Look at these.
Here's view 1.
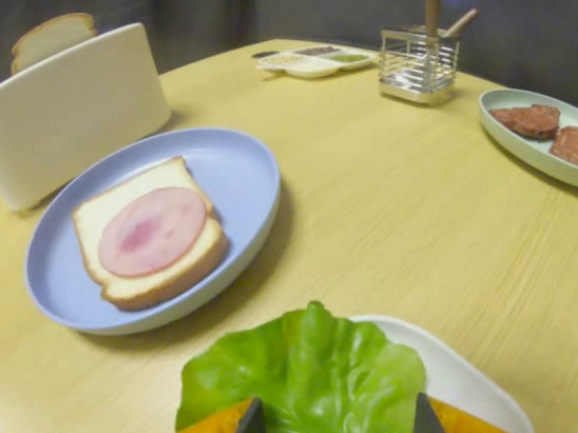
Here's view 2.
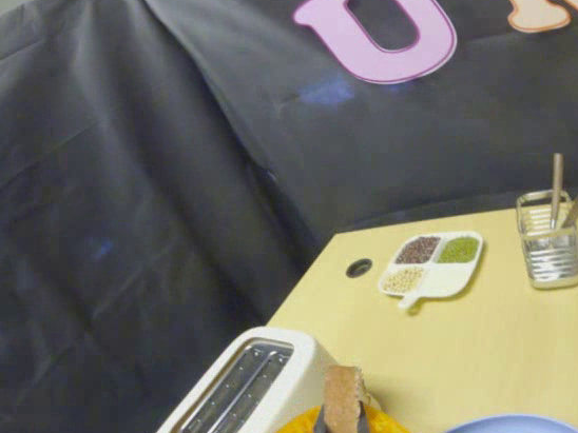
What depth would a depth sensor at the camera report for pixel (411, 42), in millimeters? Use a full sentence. Pixel (411, 42) sits 565 millimeters from the camera.
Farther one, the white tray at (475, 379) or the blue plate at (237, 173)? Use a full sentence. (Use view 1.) Out of the white tray at (475, 379) and the blue plate at (237, 173), the one further from the camera is the blue plate.
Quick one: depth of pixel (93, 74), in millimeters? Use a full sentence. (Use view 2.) The camera sees pixel (93, 74) at a depth of 735 millimeters.
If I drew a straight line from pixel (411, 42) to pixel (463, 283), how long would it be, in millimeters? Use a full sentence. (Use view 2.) The 3D distance between pixel (411, 42) and pixel (463, 283) comes to 522 millimeters.
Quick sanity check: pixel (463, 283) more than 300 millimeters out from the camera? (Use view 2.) Yes
